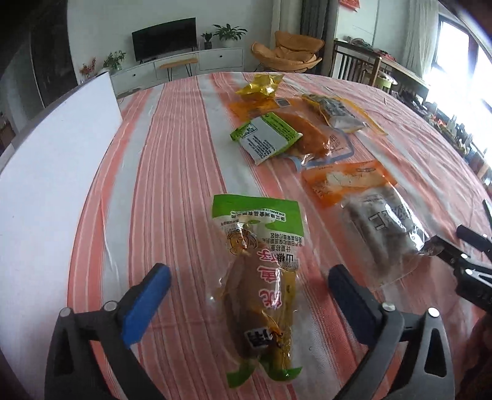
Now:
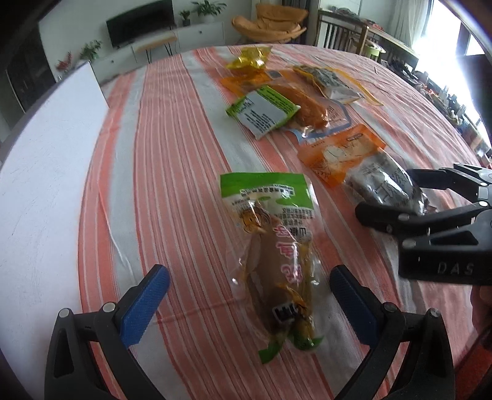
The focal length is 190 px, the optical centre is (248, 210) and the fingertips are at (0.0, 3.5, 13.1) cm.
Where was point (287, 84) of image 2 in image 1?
[293, 112]
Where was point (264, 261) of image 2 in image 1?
[244, 283]
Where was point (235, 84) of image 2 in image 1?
[243, 109]
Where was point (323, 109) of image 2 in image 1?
[326, 137]
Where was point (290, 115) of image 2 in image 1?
[291, 142]
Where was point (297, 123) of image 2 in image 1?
[298, 150]
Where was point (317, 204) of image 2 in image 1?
[309, 232]
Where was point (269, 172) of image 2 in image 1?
[263, 197]
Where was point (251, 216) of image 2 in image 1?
[238, 238]
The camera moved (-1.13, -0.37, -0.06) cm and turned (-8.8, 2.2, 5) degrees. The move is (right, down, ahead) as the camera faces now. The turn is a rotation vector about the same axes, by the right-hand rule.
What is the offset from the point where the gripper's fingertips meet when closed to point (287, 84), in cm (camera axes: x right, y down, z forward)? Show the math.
In image 1: (293, 112)
Lens distortion: too large to triangulate
Estimated depth ≈ 20.6 cm
Right of the camera ≈ 5.1 cm
Down from the camera ≈ -16.7 cm
Offset = (right, down, depth) − fingertips = (5.1, -16.7, 20.6) − (0.0, 3.5, 13.1) = (5.1, -20.2, 7.5) cm
Between the fingers? no
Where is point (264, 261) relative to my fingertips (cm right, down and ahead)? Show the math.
In image 1: (244, 283)
Lens distortion: small
Without the rotation = (244, 283) rotated by (8.8, -2.2, -5) degrees = (242, 252)
Shift in x = 242 − 264 = -22 px
Pixels from centre = 242 − 248 = -6 px
Depth = (focal length × move right − pixels from centre × move ahead) ÷ shift = (190 × (-1.13) − (-6) × (-0.06)) ÷ (-22) = (-214.7 − 0.36) ÷ (-22) = -215.06 ÷ (-22) = 9.8 cm
Right of the camera = (x − centre x) × depth ÷ focal length = (264 − 248) × 9.8 ÷ 190 = 0.8 cm
Down from the camera = (y − centre y) × depth ÷ focal length = (261 − 210) × 9.8 ÷ 190 = 2.6 cm
Offset = (right, down, depth) − fingertips = (0.8, 2.6, 9.8) − (0.0, 3.5, 13.1) = (0.8, -0.9, -3.3) cm
Between the fingers? maybe
